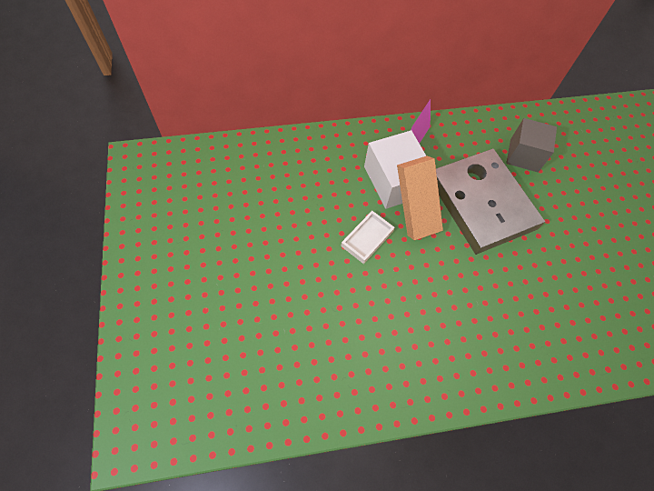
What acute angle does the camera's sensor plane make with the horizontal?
26 deg
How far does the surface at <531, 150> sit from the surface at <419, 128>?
7.2 inches
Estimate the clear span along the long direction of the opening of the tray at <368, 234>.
2.6 inches
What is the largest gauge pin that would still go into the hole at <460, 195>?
0.6 inches
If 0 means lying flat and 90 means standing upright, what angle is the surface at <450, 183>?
0 deg
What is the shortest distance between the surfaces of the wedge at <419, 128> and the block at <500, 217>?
2.1 inches
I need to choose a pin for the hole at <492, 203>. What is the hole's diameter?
0.5 inches
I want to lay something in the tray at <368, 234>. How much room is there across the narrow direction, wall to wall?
1.5 inches
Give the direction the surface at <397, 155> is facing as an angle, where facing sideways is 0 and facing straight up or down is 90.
90 deg
